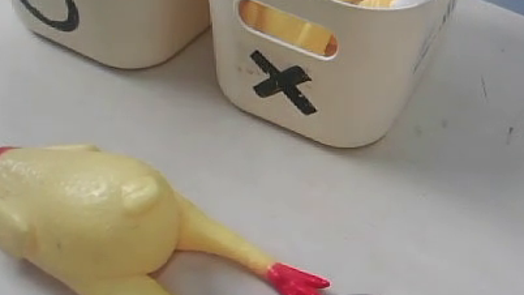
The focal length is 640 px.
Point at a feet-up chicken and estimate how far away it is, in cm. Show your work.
Pixel: (87, 213)
Edges: (77, 291), (152, 169)
Span in the image = √((152 - 77)² + (291 - 169)²) = 143 px
True span ≈ 8.4 cm
Depth = focal length × true span / span in the image = 640 × 8.4 / 143 = 37.6 cm
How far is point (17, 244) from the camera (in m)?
0.384
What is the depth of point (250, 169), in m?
0.496
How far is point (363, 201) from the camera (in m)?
0.489
